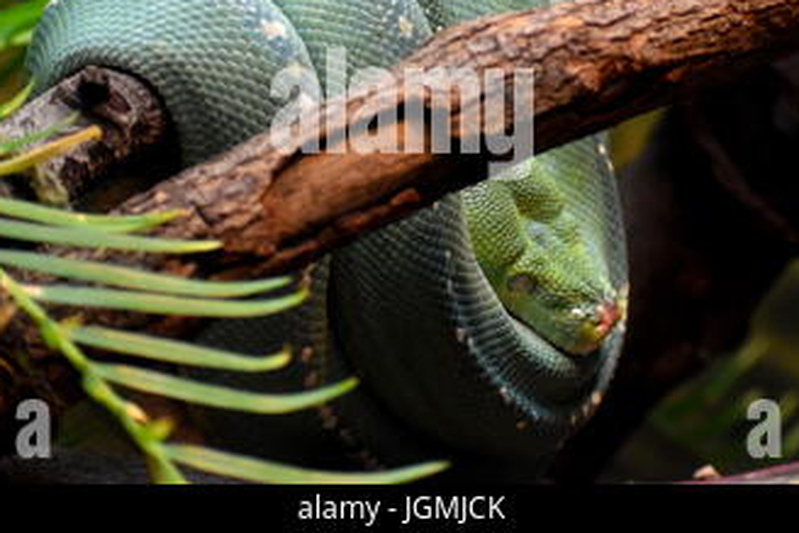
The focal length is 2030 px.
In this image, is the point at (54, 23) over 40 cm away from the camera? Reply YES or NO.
YES
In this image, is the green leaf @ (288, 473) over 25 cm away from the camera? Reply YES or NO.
YES
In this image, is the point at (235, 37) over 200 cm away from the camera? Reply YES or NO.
NO
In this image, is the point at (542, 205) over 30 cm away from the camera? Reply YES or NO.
YES
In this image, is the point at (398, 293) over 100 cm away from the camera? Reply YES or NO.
NO
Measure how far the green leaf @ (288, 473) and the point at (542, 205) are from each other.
around 11.4 in
